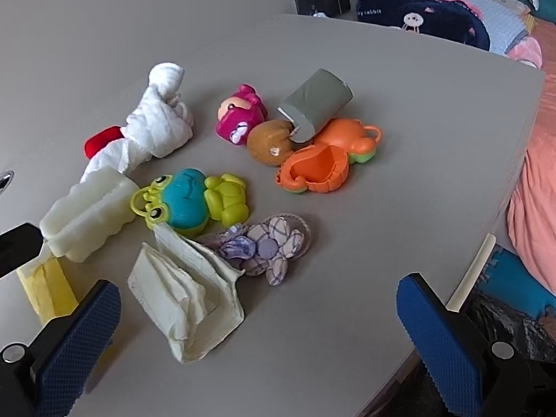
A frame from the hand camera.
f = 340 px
The white cloth seen at 184,286 or the brown toy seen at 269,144: which is more compact in the real world?
the brown toy
To put the brown toy at the white cloth seen at 184,286, which way in the frame must it move? Answer with up or down.
down
If the robot picked up the brown toy, which horizontal direction would it need to carry it to reach the white cloth seen at 184,286?
left
